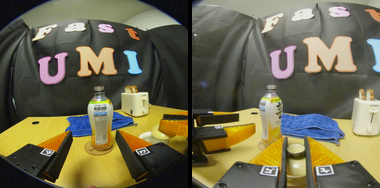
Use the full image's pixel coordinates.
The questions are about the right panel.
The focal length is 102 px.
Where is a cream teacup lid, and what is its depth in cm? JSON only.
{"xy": [296, 166], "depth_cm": 8.8}
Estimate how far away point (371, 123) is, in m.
0.322
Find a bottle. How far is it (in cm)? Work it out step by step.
Pixel: (270, 117)
Edge pixels: (260, 117), (281, 117)
Size in the image = 281 − 260 = 21 px
Physical size ≈ 5.6 cm
Depth = focal length × physical size ÷ size in the image = 102 × 5.6 ÷ 21 = 27.2 cm
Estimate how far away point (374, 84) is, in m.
0.541
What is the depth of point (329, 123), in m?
0.444
